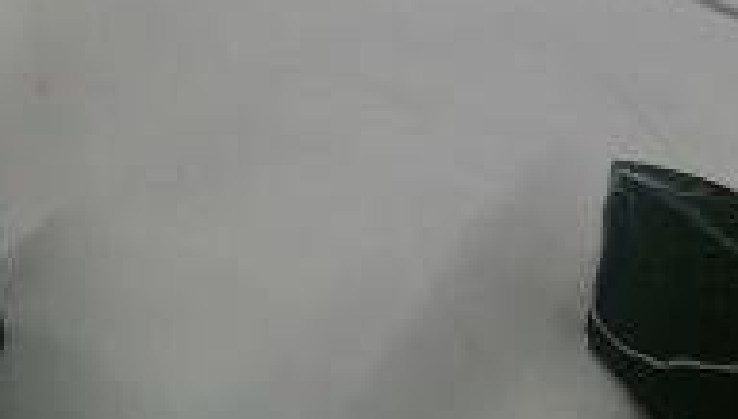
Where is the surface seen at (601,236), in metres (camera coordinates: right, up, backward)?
(0.026, -0.003, -0.102)

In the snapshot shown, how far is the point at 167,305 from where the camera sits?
0.297 ft

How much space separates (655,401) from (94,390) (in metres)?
0.056

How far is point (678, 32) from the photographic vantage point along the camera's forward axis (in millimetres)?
116

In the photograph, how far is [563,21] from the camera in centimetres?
11.5

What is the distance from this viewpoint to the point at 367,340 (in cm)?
9.2

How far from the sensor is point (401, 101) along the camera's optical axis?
10.6 centimetres

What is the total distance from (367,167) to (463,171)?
11 mm

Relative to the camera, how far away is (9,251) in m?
0.090

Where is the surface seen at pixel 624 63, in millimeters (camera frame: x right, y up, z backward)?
(32, 19, -113)

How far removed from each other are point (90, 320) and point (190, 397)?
14mm

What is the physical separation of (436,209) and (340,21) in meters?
0.029

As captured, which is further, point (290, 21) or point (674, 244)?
point (290, 21)

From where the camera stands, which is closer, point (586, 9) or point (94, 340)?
point (94, 340)

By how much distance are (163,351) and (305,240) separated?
0.067 feet

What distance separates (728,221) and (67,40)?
7.6 cm

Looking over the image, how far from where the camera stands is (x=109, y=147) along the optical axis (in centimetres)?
9.7

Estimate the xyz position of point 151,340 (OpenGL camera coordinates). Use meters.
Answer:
(-0.024, -0.014, -0.089)

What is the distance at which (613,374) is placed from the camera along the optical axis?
0.095 meters

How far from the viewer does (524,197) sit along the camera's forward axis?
10.2cm
